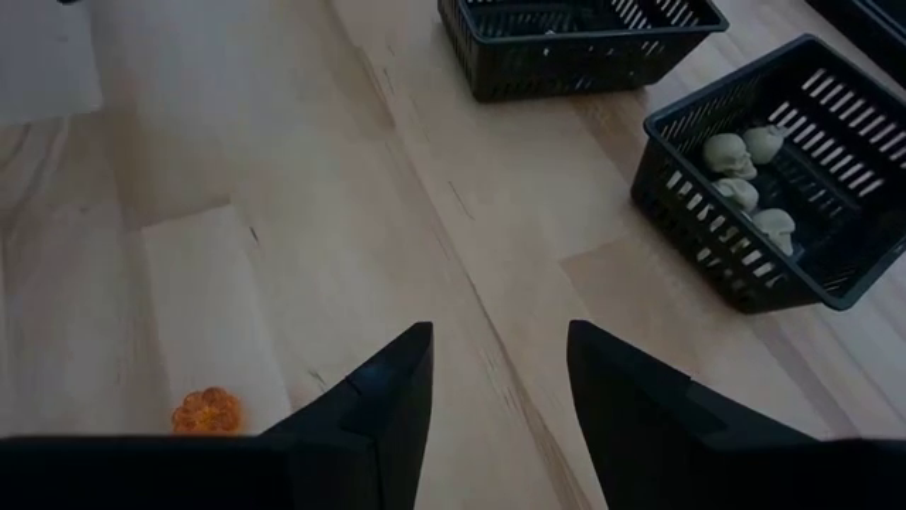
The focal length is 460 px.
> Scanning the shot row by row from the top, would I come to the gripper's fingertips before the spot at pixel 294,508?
yes
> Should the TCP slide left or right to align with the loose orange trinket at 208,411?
left
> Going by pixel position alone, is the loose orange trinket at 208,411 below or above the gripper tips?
below
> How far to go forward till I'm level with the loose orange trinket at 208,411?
45 millimetres
